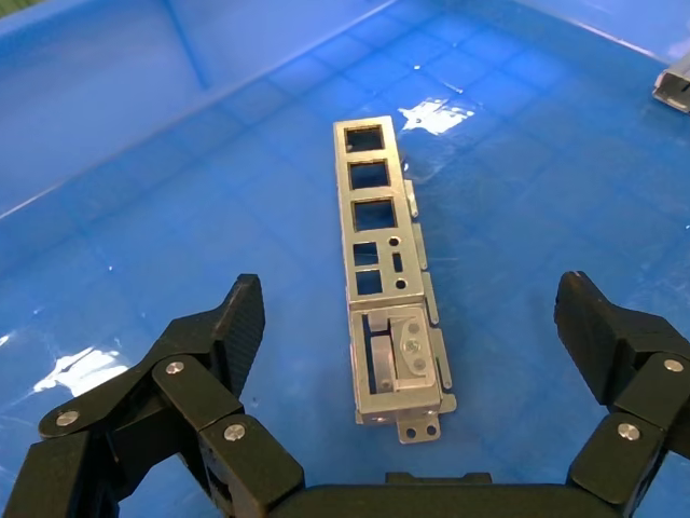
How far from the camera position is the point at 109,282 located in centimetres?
23.3

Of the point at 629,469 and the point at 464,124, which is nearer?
the point at 629,469

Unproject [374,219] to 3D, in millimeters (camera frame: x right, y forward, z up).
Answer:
(14, 212, 18)

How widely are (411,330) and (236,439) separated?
0.09 metres

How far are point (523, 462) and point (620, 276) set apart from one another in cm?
9.1

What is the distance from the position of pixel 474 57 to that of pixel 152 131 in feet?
0.66

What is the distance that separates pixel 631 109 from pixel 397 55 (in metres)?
0.14

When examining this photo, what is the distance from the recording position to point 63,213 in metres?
0.26

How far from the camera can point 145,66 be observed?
268mm

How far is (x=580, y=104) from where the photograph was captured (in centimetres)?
25.5

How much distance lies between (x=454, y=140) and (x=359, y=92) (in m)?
0.07

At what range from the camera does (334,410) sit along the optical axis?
0.18 m

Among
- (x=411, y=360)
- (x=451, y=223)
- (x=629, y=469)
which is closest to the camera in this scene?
(x=629, y=469)

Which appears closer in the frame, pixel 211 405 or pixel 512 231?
pixel 211 405

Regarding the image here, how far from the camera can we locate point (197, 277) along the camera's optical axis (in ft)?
0.75

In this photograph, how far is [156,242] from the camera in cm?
24.2

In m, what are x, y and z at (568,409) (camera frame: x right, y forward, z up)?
(0.084, 0.169, -0.057)

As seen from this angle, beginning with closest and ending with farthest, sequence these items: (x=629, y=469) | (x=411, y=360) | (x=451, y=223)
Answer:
(x=629, y=469)
(x=411, y=360)
(x=451, y=223)

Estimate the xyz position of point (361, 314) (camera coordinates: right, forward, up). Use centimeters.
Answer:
(0.6, 17.3, -2.0)

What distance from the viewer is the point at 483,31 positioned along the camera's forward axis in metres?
0.30

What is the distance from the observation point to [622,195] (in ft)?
0.71

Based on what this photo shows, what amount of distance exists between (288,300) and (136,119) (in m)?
0.15

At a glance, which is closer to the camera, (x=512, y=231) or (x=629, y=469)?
(x=629, y=469)
